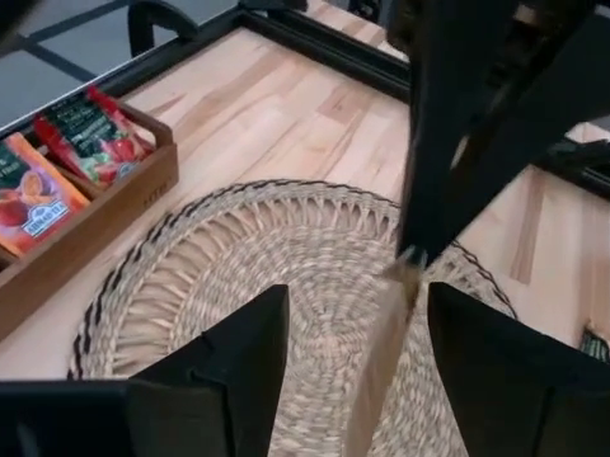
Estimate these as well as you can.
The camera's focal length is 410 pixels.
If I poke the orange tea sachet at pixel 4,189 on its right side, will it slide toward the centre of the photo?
No.

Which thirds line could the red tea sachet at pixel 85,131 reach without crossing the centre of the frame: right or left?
Left.

